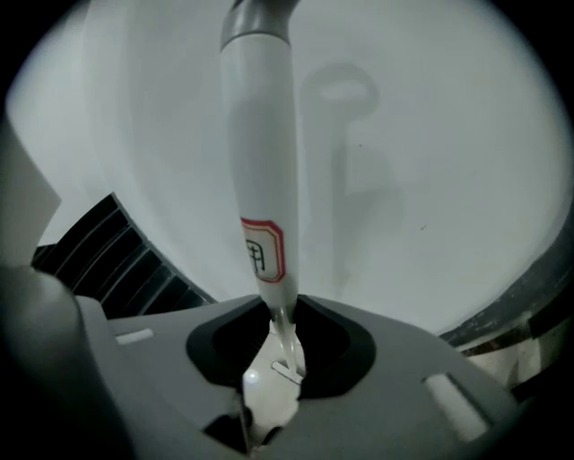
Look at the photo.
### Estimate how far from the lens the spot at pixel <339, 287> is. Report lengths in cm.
Maybe 12.6 cm.

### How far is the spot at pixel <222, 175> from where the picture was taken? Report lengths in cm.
10.6 cm or so.

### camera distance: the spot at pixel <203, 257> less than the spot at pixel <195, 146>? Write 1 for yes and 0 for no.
0

